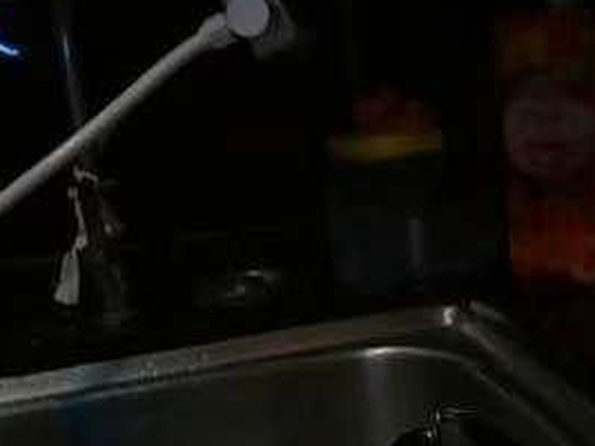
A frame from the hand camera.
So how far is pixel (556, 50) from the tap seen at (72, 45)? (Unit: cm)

~34.5 cm

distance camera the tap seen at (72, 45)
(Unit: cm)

The depth is 68.6 cm.

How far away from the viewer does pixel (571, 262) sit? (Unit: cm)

65.6 cm, roughly.

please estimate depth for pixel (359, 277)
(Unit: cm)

About 75.0 cm from the camera.

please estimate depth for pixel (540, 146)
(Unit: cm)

65.7 cm or so.

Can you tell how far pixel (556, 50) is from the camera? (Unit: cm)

I'd estimate 63.4 cm.

